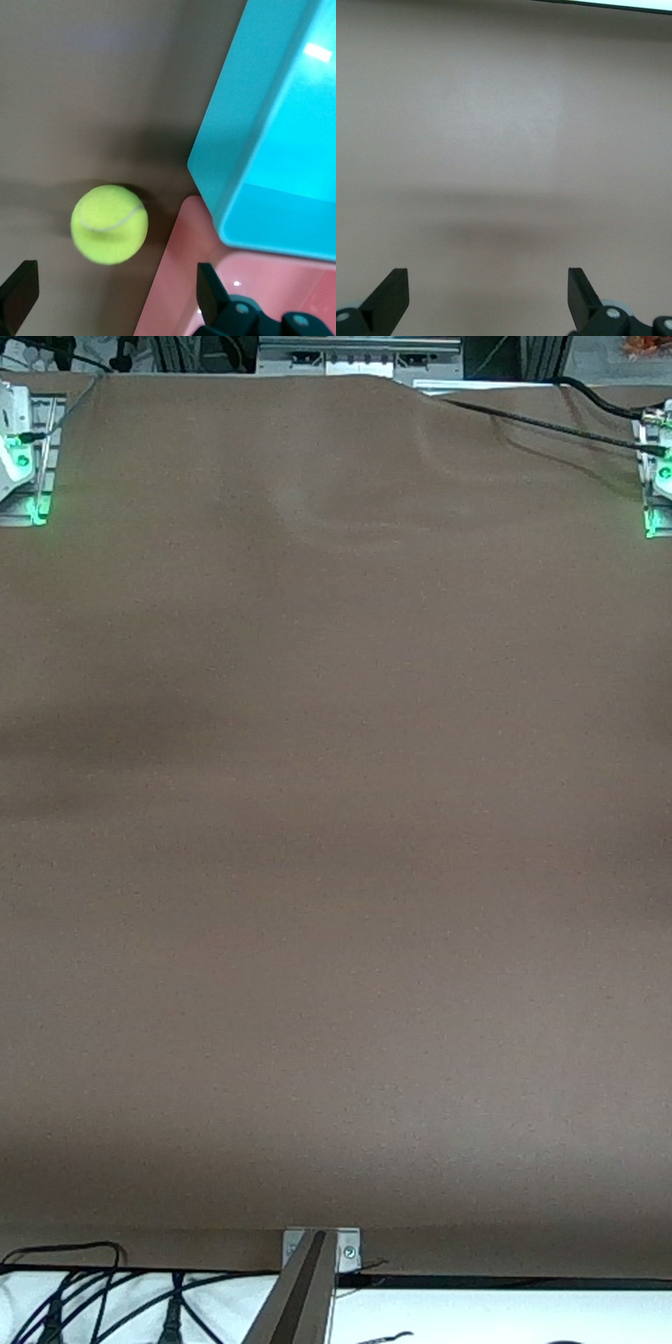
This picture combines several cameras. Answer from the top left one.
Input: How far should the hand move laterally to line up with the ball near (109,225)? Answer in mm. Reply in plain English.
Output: The side offset from the fingertips to the ball near (109,225) works out to 11 mm left.
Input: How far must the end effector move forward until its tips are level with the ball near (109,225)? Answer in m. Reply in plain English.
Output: Along where the gripper points, the separation between its tips and the ball near (109,225) is 0.051 m.
